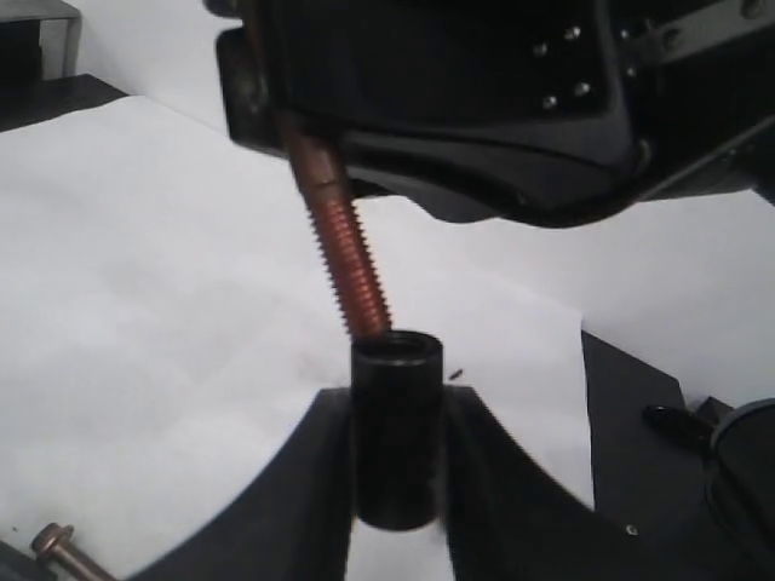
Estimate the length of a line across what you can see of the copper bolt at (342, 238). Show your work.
Real size: about 4.1 cm
Opposite edges: (303, 130), (377, 335)
Apparent size = sqrt((377 - 303)^2 + (335 - 130)^2) = 218 px
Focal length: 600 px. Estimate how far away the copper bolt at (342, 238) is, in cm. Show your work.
Distance from the camera = focal length * real size / apparent size = 600 * 4.1 / 218 = 11.3 cm
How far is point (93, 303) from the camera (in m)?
0.432
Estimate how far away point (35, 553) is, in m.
0.280
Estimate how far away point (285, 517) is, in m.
0.073
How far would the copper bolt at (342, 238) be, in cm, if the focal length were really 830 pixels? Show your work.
Distance from the camera = focal length * real size / apparent size = 830 * 4.1 / 218 = 15.6 cm
